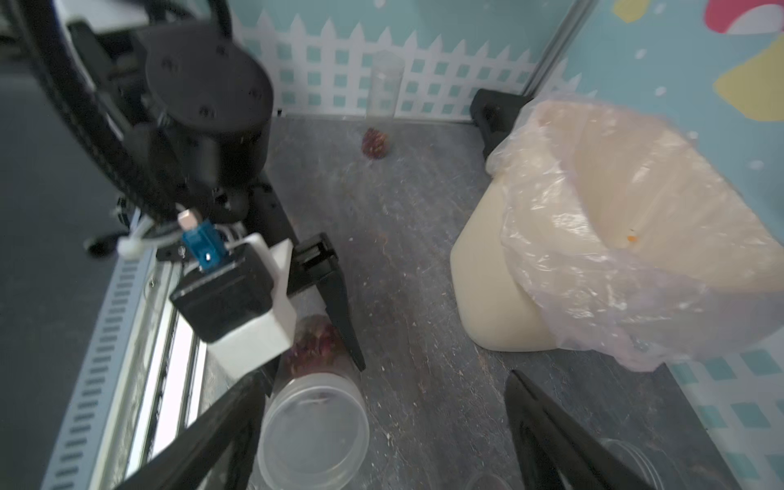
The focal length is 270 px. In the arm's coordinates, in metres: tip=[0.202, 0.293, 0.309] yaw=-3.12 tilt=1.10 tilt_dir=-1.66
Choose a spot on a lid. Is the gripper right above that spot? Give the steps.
Lid: pixel (314, 426)
Where the gripper would land: (364, 411)
Offset right in the picture ~ -0.025 m
Offset up in the picture ~ -0.006 m
Picture right, in the arm's axes = (cos(yaw), sin(yaw)) = (cos(-3.12), sin(-3.12)) = (-1.000, -0.022)
Picture up, in the arm's axes = (-sin(yaw), cos(yaw)) = (0.022, -1.000)
Move = offset right * picture right + offset up * picture up = -0.025 * (-1.000, -0.022) + (-0.006) * (0.022, -1.000) = (0.025, 0.007) m
Goal = tip + move = (0.202, 0.293) + (0.025, 0.007) = (0.227, 0.300) m
Distance to move = sqrt(0.025**2 + 0.007**2) = 0.026 m
Lined up (within 0.02 m)? 0.026 >= 0.02, so no
